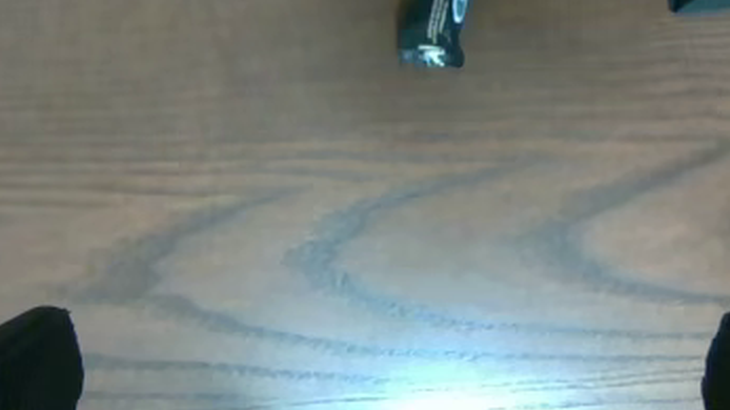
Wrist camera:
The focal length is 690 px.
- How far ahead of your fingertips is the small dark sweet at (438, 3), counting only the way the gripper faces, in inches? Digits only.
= 9.1
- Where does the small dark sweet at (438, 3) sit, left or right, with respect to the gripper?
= right
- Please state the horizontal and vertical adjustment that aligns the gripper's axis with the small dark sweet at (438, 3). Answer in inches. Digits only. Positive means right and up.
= 0.9, -0.9
